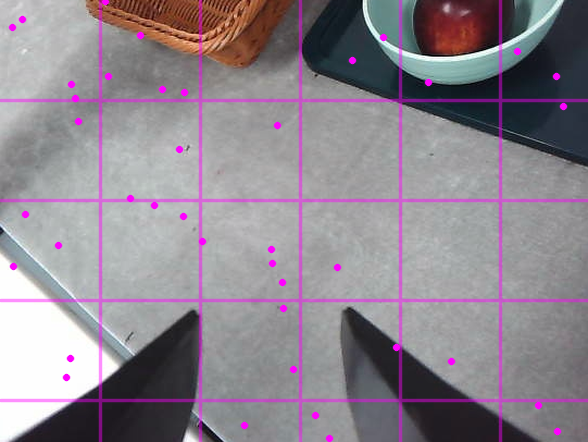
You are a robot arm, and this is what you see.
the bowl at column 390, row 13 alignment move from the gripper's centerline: Right 0.085 metres / up 0.074 metres.
